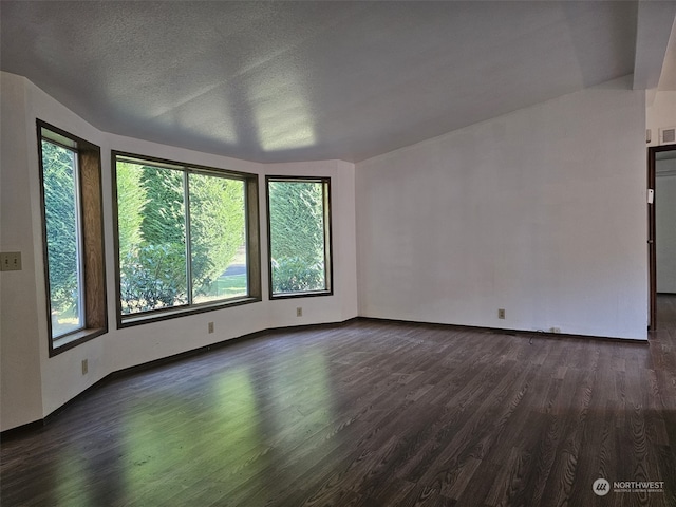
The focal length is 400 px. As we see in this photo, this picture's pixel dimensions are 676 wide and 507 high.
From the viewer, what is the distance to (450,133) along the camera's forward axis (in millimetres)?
5531

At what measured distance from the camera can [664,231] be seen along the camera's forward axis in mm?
7922

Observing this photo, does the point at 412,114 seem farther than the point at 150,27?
Yes

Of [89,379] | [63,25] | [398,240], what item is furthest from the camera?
[398,240]

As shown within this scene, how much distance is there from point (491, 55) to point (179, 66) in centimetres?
252

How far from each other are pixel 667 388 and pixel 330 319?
3.88m

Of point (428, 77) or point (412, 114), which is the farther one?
point (412, 114)

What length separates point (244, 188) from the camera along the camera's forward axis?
5.50 m

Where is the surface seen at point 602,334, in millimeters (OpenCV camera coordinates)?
(3081, 941, 4703)

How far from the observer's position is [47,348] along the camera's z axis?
287cm

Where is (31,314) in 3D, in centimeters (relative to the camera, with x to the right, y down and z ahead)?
(-209, 41, 275)

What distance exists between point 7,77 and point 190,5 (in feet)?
4.67

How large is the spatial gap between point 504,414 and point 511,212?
3.05 m

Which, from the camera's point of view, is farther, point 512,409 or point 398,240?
point 398,240

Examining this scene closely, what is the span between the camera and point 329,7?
2428 mm

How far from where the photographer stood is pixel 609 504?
6.02 ft

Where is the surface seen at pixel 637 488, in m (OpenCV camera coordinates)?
(1.44, 1.13, 1.94)

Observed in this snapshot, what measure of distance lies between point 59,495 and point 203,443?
2.43ft

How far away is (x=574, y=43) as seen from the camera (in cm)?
354

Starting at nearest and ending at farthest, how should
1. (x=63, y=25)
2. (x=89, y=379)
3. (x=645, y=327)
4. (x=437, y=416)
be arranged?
(x=63, y=25) < (x=437, y=416) < (x=89, y=379) < (x=645, y=327)

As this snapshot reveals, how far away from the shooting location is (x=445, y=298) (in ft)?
18.6

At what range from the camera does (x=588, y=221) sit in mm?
4711

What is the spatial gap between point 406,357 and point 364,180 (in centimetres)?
301
